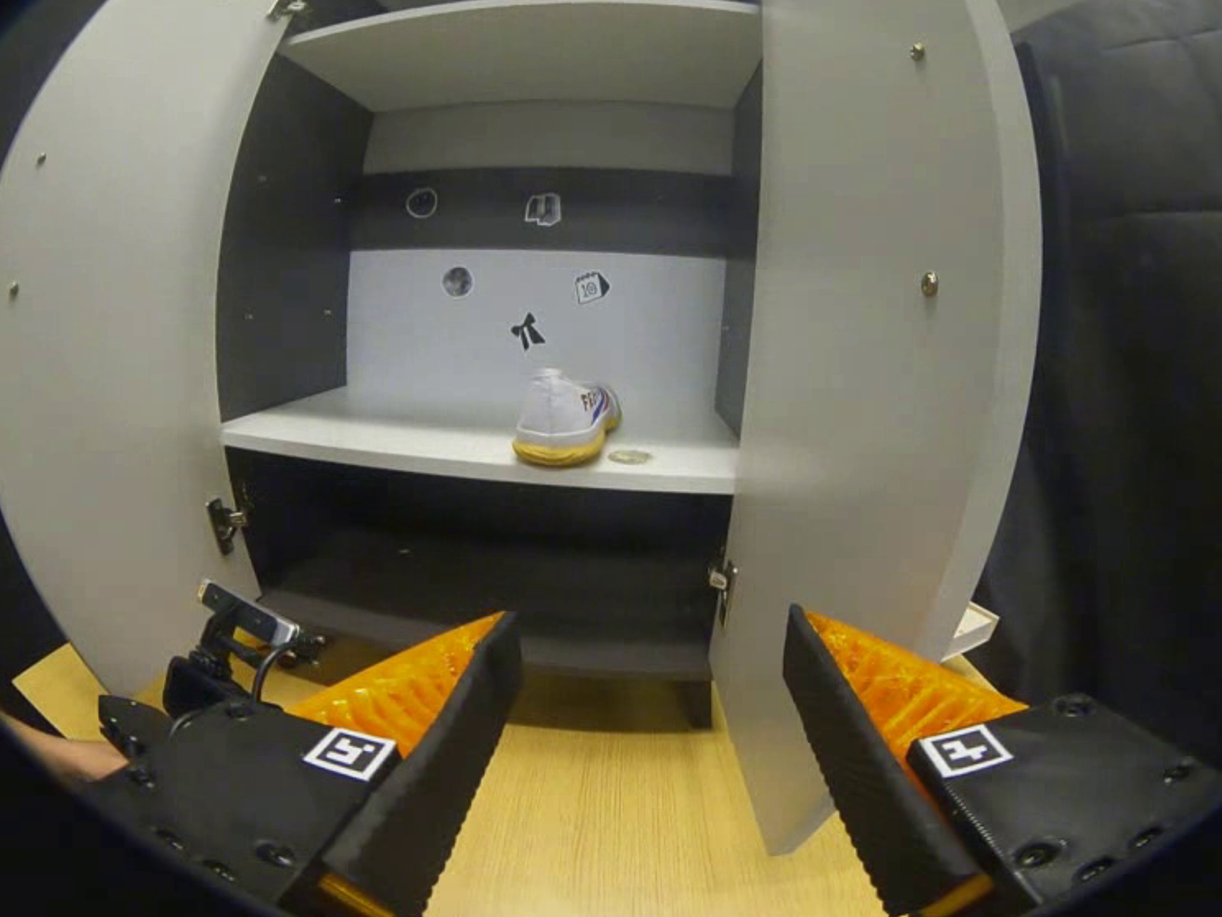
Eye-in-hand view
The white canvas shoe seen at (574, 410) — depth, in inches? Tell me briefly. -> Along the camera's viewing axis, the white canvas shoe seen at (574, 410) is 15.0 inches out.
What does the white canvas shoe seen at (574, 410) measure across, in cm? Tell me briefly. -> Edge to edge, the white canvas shoe seen at (574, 410) spans 6.5 centimeters.
